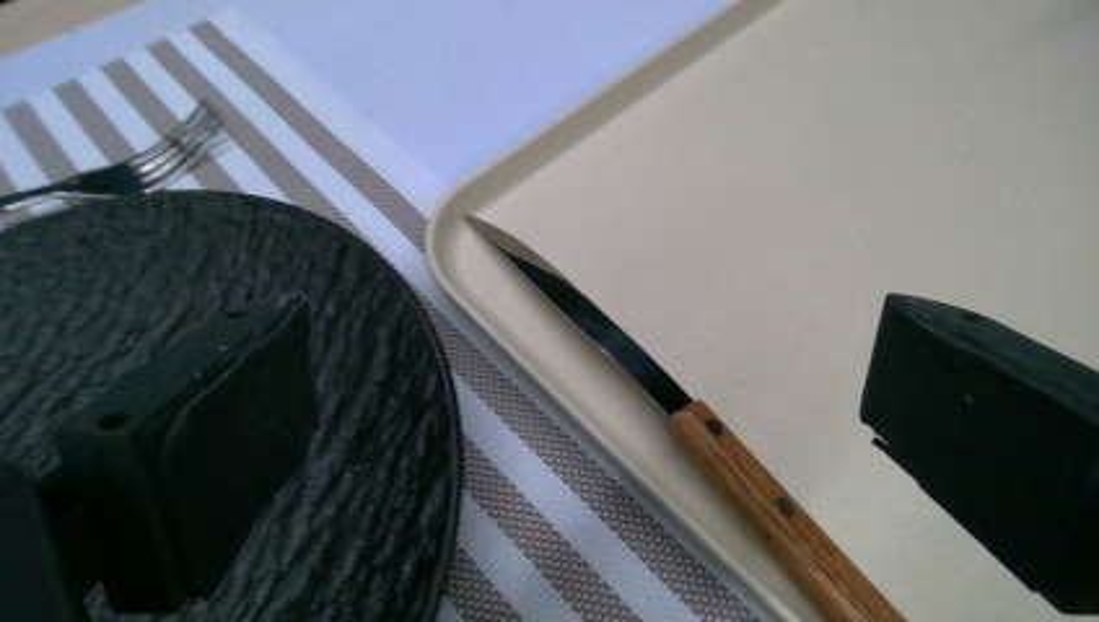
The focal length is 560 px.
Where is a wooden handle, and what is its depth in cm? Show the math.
Pixel: (838, 587)
Edge pixels: (764, 538), (799, 506)
Span in pixels = sqrt((799 - 764)^2 + (538 - 506)^2) = 47 px
Real span ≈ 1.3 cm
Depth = focal length * real span / span in pixels = 560 * 1.3 / 47 = 15.5 cm
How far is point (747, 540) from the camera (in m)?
0.16
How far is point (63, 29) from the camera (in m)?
0.28
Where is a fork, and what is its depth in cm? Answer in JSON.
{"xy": [138, 174], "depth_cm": 23.2}
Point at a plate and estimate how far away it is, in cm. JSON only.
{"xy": [123, 268], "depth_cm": 19.1}
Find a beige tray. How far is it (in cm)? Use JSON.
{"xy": [841, 156], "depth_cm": 23.4}
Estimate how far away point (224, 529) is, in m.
0.07
